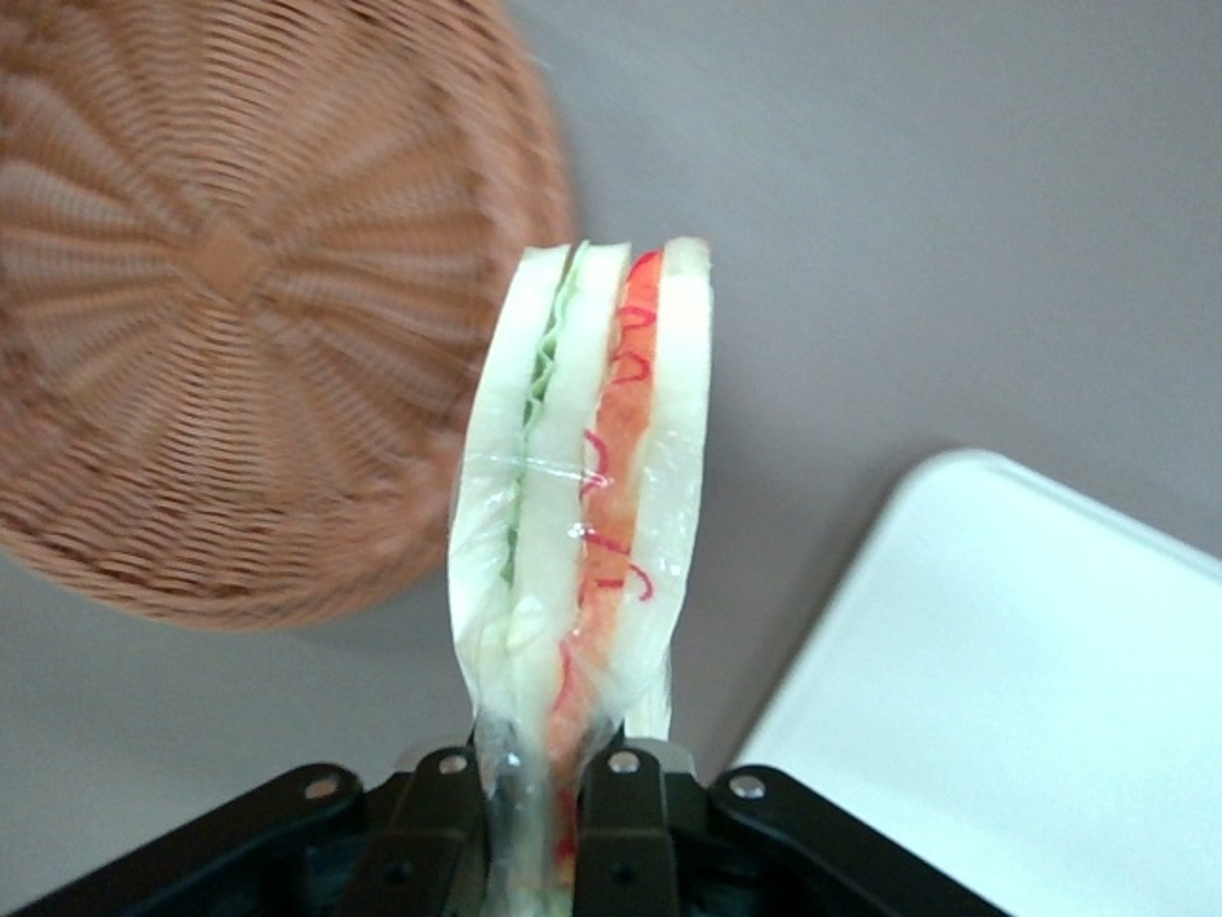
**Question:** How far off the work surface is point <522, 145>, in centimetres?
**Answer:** 5.8

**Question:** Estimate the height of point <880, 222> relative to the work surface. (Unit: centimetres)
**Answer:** 0.0

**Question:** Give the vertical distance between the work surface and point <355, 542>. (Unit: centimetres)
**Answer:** 3.6

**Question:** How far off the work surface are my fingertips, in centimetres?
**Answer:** 17.7

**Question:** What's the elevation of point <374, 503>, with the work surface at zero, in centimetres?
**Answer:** 2.0

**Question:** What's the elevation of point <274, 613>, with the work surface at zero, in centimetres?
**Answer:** 5.6

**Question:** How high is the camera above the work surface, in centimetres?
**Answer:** 32.1

